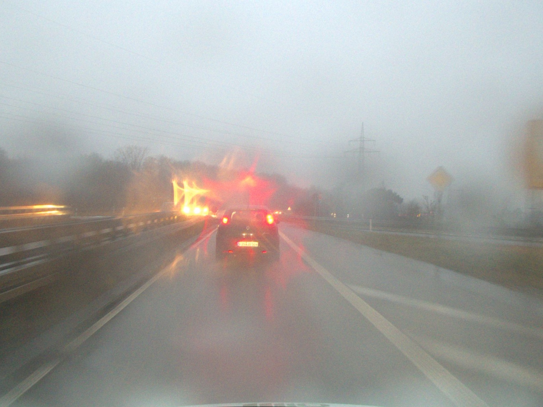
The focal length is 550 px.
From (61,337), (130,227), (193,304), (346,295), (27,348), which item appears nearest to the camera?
(27,348)

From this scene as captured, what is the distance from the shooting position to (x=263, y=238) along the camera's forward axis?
42.3 feet

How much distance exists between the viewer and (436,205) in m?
17.6

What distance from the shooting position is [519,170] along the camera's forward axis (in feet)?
48.4

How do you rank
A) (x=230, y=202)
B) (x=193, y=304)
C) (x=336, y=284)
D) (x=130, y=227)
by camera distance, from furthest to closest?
(x=130, y=227), (x=230, y=202), (x=336, y=284), (x=193, y=304)

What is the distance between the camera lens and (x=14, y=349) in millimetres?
5322

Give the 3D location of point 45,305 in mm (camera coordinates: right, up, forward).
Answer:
(-3024, -1298, 7279)

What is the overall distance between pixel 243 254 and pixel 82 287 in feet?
15.6

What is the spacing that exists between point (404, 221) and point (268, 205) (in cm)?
657

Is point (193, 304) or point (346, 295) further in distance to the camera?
point (346, 295)

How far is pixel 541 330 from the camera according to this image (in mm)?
7197

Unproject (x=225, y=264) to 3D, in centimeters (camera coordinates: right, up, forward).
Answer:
(-109, -136, 1287)

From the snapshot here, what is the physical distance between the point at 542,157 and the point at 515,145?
730 millimetres

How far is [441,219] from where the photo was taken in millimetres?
17553

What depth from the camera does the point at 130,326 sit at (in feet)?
22.5

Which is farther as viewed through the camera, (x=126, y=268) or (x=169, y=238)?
(x=169, y=238)

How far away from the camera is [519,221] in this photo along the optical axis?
14.8 meters

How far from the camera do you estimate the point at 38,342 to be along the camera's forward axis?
18.6 ft

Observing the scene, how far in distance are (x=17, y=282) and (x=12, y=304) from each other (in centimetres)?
61

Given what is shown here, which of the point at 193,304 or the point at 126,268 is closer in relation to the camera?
the point at 193,304

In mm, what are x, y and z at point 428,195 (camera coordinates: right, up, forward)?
(5011, 255, 17642)

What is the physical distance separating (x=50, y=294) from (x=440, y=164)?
13180 millimetres

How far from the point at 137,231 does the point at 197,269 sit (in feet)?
12.8
